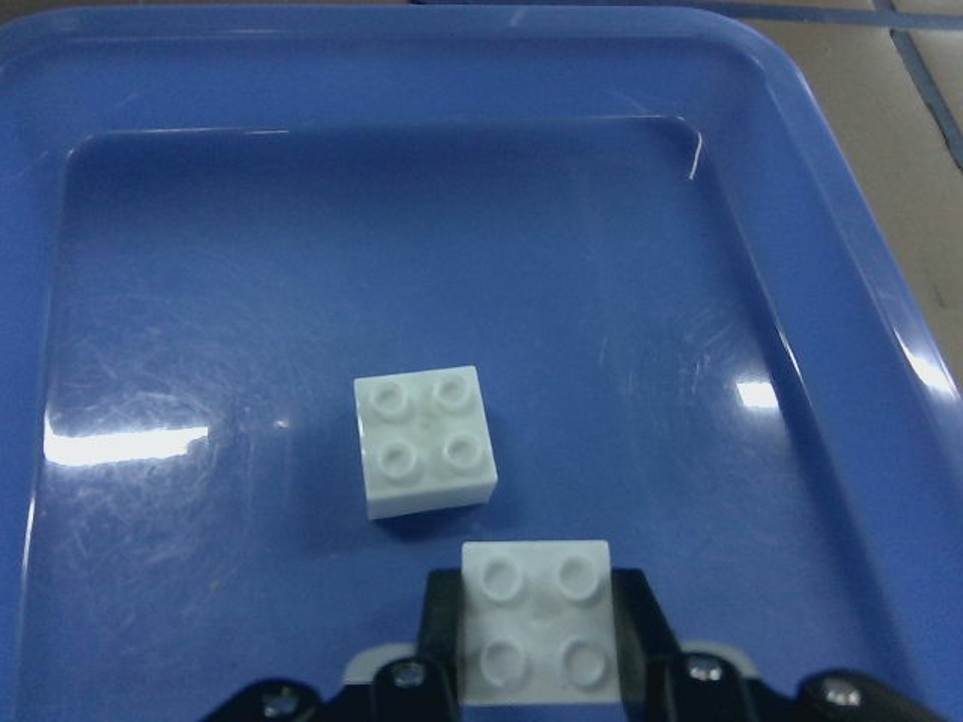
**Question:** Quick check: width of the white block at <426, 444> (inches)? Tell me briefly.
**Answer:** Just about 1.2 in.

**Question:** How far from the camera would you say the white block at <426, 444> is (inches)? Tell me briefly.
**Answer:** 6.8 in.

